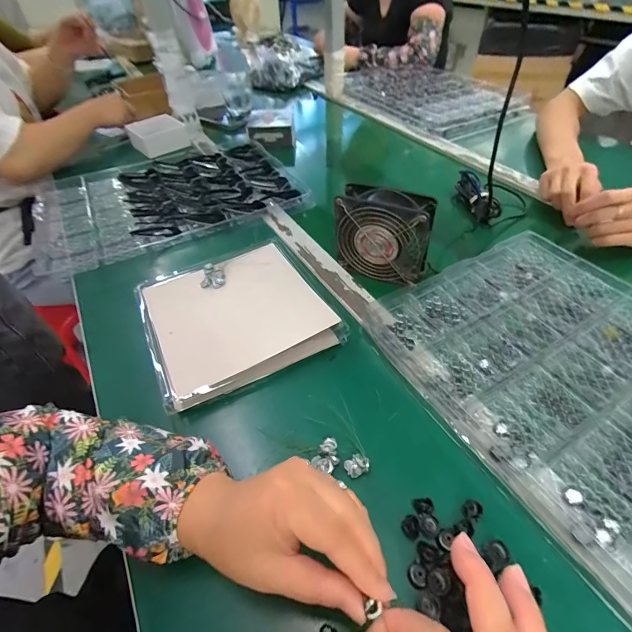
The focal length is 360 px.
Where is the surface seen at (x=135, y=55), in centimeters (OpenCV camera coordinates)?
(-85.1, -122.8, 168.5)

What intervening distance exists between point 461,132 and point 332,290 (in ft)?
2.135

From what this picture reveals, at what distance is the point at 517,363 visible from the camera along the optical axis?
0.378m

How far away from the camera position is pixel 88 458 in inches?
10.63

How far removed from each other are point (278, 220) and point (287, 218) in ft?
0.061

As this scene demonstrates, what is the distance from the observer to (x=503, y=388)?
355mm

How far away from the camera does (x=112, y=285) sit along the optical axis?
1.698 feet

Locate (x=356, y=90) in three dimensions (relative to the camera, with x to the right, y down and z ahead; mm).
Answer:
(129, -724, 1147)

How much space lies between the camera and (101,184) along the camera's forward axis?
0.730 metres

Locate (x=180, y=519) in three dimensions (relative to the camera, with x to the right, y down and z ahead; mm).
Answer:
(-88, 132, 232)

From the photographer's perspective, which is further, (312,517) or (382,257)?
(382,257)

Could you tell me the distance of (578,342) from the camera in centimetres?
39.7

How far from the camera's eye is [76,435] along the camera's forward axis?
282mm

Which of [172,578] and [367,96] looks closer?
[172,578]

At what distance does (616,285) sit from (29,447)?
613mm

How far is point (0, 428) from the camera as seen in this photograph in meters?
0.258

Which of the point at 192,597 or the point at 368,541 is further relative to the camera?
the point at 192,597

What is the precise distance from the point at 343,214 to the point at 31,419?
0.388 m

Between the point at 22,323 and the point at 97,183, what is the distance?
36.9 cm

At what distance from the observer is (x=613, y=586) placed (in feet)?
0.834

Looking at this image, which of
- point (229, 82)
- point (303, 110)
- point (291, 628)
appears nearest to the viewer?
point (291, 628)

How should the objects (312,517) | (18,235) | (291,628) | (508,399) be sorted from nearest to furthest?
(312,517) → (291,628) → (508,399) → (18,235)

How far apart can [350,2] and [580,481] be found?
203.0cm
